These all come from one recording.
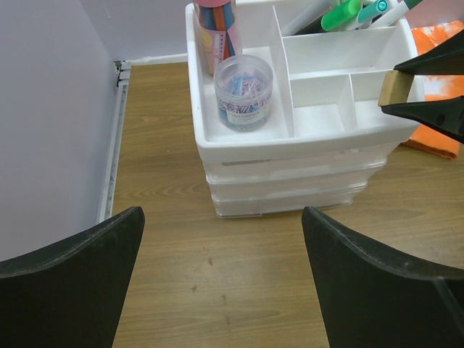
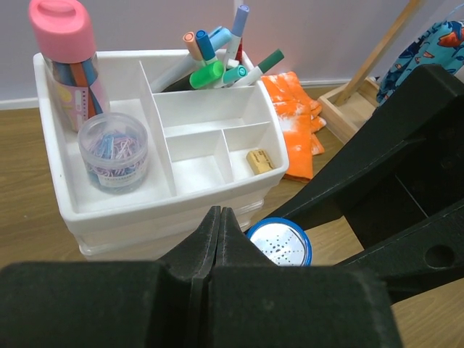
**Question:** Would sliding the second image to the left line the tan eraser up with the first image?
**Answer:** No.

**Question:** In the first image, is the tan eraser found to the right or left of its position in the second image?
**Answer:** Right.

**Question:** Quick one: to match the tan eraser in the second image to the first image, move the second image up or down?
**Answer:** Up.

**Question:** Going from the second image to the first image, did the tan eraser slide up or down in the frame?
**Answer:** Up.

